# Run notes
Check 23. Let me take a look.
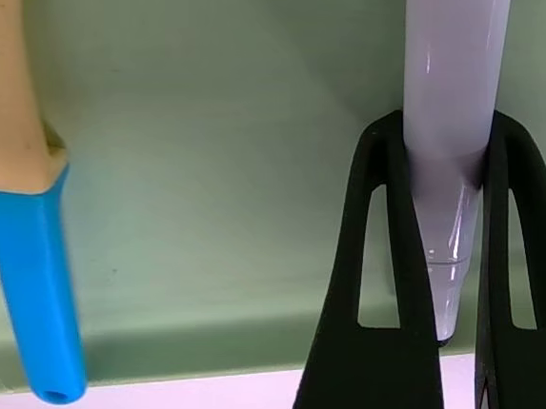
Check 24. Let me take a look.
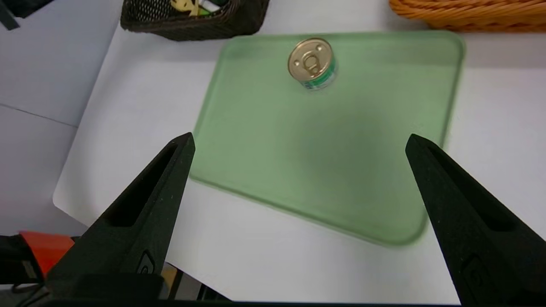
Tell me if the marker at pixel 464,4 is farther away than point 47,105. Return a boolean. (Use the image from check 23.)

False

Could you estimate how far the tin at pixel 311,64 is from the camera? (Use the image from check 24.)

37.7cm.

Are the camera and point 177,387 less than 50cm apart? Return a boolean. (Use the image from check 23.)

True

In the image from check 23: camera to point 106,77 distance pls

12.4cm.

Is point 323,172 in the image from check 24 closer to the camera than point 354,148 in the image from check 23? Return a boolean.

False

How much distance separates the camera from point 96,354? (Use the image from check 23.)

18.7cm.

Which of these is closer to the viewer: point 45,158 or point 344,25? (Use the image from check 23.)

Point 344,25.

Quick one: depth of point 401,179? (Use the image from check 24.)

32.9cm.

